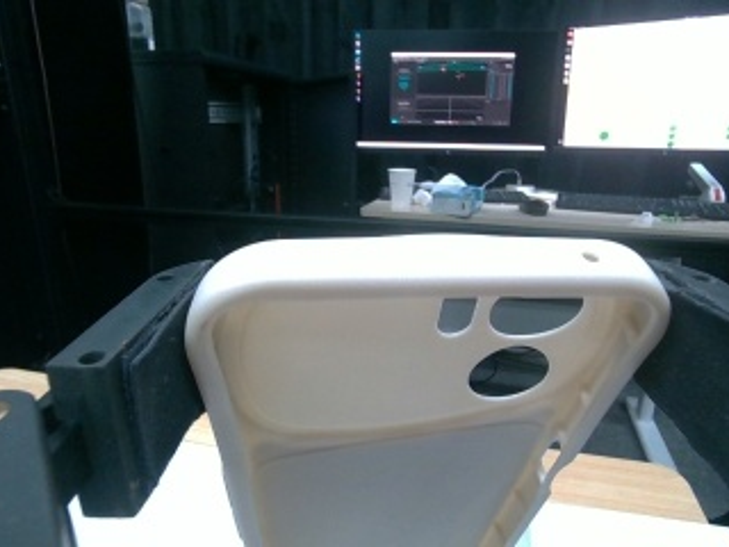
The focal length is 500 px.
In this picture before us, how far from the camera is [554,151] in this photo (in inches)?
59.98

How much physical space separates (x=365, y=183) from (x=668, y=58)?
3.096 ft

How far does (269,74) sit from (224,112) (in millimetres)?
294

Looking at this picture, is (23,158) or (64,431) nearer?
(64,431)

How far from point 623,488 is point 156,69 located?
1.586 meters

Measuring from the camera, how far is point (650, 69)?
1.314 meters

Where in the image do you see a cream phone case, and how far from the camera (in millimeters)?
[415,388], 93 millimeters

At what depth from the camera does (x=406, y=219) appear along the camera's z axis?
3.869ft

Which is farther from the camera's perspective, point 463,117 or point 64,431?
point 463,117

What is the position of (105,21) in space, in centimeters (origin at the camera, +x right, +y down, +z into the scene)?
(-65.5, -63.9, 127.2)

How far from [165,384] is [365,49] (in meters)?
1.633

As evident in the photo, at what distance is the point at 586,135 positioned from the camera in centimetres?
146.0

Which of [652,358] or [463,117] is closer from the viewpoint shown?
[652,358]

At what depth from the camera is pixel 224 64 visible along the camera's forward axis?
1567 millimetres

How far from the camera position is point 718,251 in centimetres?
94.9

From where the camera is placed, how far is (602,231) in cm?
104.6

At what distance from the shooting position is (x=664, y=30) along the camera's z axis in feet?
4.174

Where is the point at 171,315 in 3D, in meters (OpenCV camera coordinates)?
(-0.031, 0.007, 0.081)
